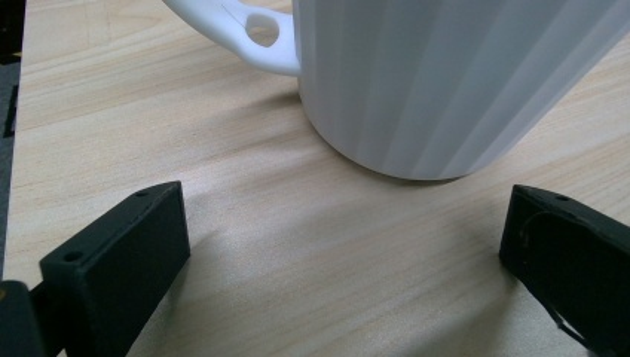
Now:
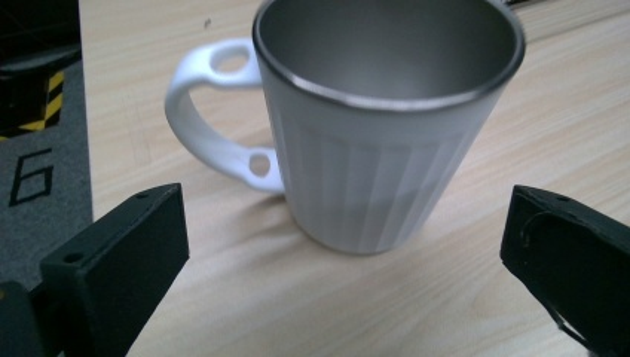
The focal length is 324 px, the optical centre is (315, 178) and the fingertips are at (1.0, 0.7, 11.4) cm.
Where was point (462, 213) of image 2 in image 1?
[567, 136]
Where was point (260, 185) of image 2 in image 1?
[262, 58]
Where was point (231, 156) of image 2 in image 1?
[218, 8]
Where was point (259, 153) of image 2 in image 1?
[263, 15]
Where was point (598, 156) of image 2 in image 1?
out of view
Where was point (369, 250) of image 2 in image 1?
[427, 177]
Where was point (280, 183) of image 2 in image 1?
[293, 60]
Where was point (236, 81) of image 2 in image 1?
out of view
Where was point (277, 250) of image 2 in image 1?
[282, 169]
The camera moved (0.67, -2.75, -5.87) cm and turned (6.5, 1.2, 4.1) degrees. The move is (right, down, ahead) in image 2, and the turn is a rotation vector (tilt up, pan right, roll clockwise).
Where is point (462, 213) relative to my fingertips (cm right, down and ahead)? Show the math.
In image 1: (567, 136)
Lens distortion: small
With the camera's turn undone = (567, 136) rotated by (-6.5, -1.2, -4.1) degrees = (551, 156)
Disparity in x = 551 - 462 = 89 px
Pixels from centre = 551 - 315 = 236 px
Depth = (focal length · move right - pixels from centre · move ahead) / disparity = (324 · 0.67 - 236 · (-5.87)) / 89 = (217.08 - (-1385.32)) / 89 = 1602.4 / 89 = 18.0 cm
Right of the camera = (x - centre x) · depth / focal length = (462 - 315) · 18.0 / 324 = 8.2 cm
Down from the camera = (y - centre y) · depth / focal length = (213 - 178) · 18.0 / 324 = 1.9 cm
From the fingertips = (right, down, depth) - fingertips = (8.2, 1.9, 18.0) - (1.0, 0.7, 11.4) = (7.2, 1.2, 6.6) cm
Between the fingers? no
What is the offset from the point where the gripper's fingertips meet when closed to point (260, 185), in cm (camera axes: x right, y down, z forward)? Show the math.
In image 1: (262, 58)
Lens distortion: small
With the camera's turn undone = (262, 58) rotated by (-6.5, -1.2, -4.1) degrees = (250, 102)
Disparity in y = 102 - 185 = -83 px
Pixels from centre = 102 - 178 = -76 px
Depth = (focal length · move down - pixels from centre · move ahead) / disparity = (324 · (-2.75) - (-76) · (-5.87)) / (-83) = (-891 - 446.12) / (-83) = -1337.12 / (-83) = 16.1 cm
Right of the camera = (x - centre x) · depth / focal length = (260 - 315) · 16.1 / 324 = -2.7 cm
Down from the camera = (y - centre y) · depth / focal length = (185 - 178) · 16.1 / 324 = 0.3 cm
From the fingertips = (right, down, depth) - fingertips = (-2.7, 0.3, 16.1) - (1.0, 0.7, 11.4) = (-3.7, -0.4, 4.7) cm
Between the fingers? no
